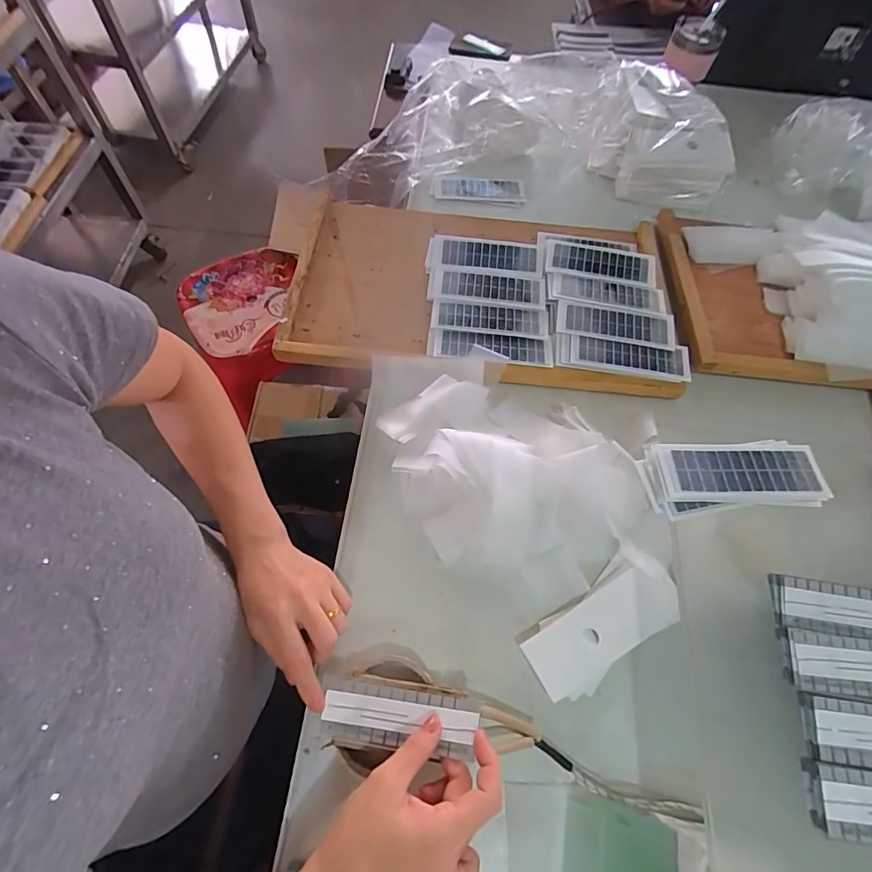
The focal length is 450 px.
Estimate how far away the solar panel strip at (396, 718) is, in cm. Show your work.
Opposite edges: (324, 707), (478, 728)
Physical size ≈ 12.4 cm
Size in the image = √((478 − 324)² + (728 − 707)²) = 155 px
Distance from the camera = focal length × physical size ÷ size in the image = 450 × 12.4 ÷ 155 = 36.0 cm
